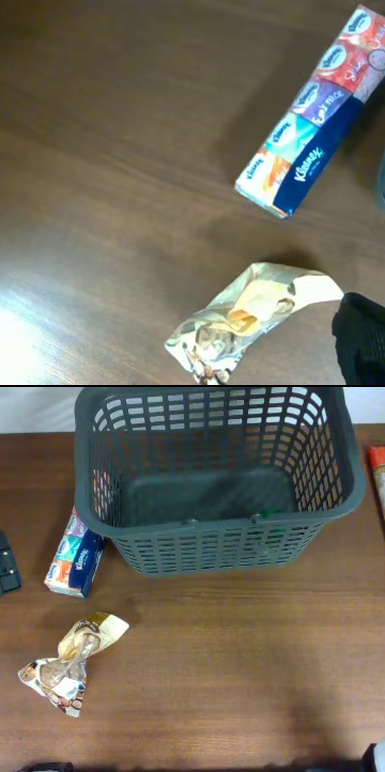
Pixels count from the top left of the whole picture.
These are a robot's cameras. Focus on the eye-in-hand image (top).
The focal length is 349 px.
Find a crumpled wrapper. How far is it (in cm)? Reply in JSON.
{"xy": [252, 315], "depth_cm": 37.1}
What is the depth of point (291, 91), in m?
0.470
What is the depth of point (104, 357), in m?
0.447
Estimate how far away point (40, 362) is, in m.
0.459
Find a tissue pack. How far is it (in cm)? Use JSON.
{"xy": [321, 111], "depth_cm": 39.7}
